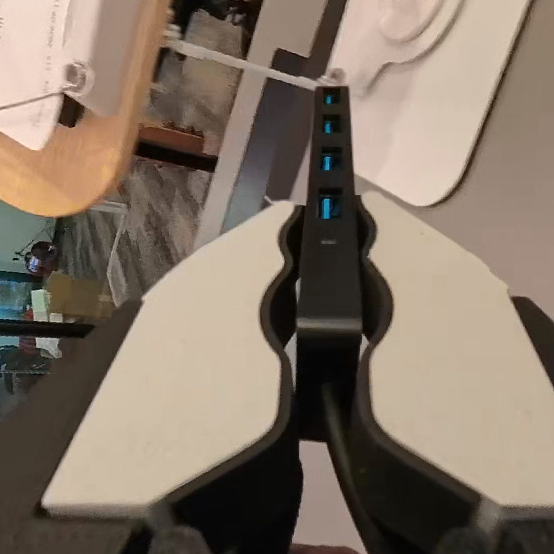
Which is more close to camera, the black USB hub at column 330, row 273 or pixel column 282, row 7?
the black USB hub at column 330, row 273
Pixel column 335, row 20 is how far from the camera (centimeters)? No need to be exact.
40 centimeters
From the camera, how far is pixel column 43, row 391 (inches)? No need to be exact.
3 inches
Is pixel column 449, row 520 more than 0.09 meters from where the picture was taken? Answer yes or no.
no
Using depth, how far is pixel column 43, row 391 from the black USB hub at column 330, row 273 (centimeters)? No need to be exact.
5 centimeters
